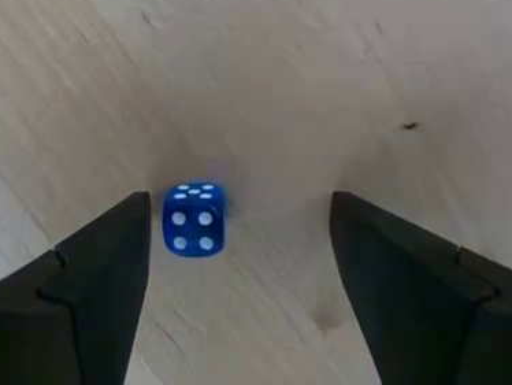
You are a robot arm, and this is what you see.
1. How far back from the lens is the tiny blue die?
100 millimeters
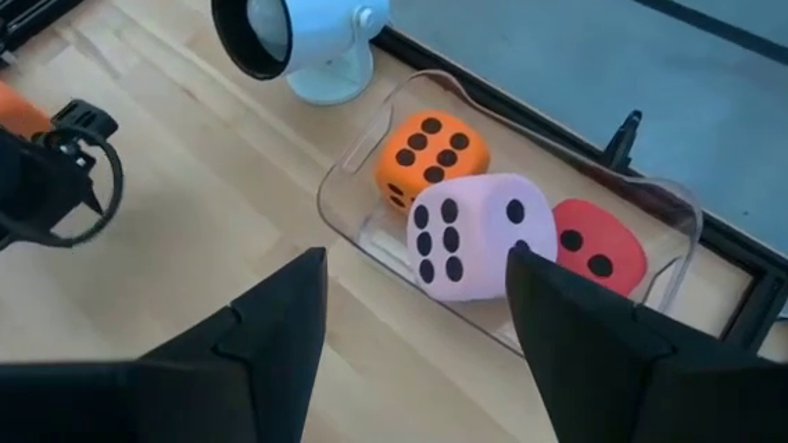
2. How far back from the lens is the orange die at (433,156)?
386 millimeters
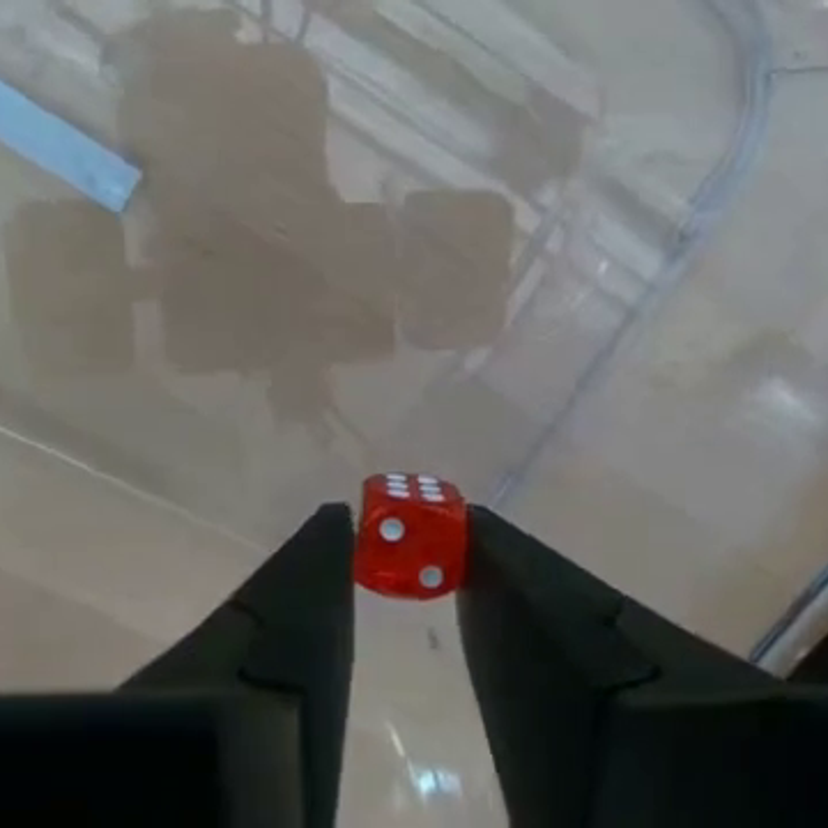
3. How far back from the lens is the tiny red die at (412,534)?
98 millimeters
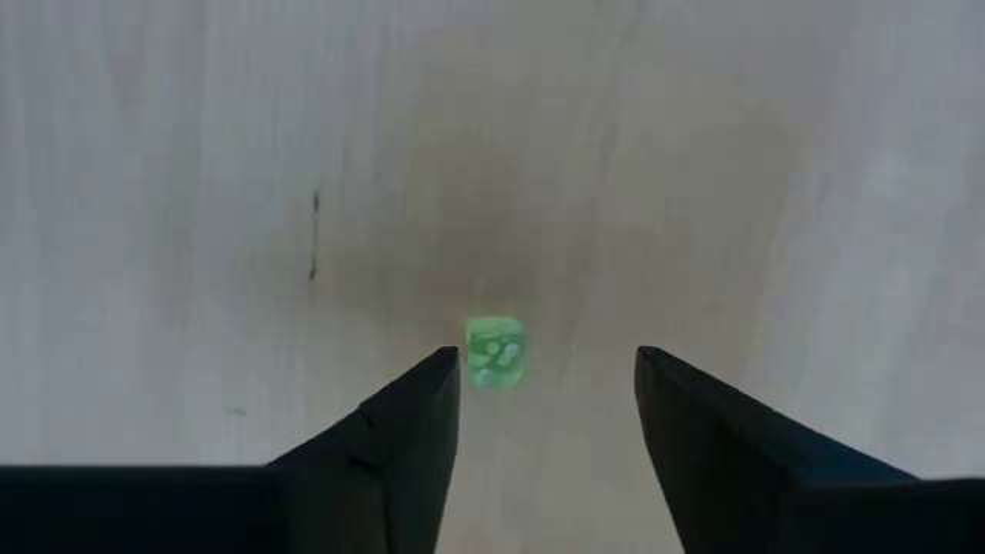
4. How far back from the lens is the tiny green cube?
126 millimeters
